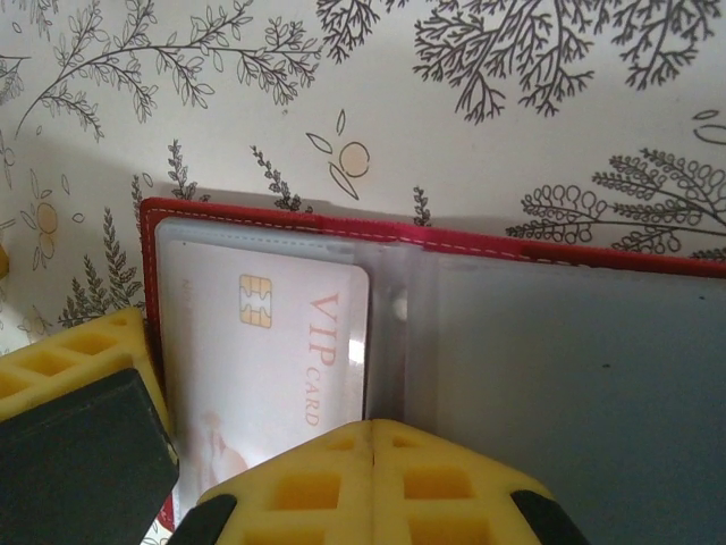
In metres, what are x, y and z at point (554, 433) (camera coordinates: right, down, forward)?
(0.034, 0.029, 0.080)

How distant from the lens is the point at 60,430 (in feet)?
0.263

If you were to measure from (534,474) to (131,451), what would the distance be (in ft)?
0.276

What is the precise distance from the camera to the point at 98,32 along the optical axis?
0.127 m

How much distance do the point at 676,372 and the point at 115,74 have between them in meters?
0.153

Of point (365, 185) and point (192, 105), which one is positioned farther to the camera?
point (192, 105)

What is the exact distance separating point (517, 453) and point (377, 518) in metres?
0.038

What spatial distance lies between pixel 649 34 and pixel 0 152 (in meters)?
0.204

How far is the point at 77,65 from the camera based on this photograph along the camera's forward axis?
0.439ft

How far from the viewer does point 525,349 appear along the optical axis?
0.080m

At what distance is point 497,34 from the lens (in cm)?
7.7

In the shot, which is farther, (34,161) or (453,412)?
(34,161)

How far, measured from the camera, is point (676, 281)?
69 mm

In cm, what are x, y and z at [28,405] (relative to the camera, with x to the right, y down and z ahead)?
(-6.3, 2.5, 8.2)

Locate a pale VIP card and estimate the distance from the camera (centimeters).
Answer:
(284, 341), 9.9 centimeters

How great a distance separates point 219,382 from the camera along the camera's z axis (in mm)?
108

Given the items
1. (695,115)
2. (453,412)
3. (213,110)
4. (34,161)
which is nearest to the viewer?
(695,115)

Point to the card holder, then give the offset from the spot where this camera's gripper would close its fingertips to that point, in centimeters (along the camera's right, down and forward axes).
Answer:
[567,375], offset (3.4, -1.8, -1.6)

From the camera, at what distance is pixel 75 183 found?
0.143 m
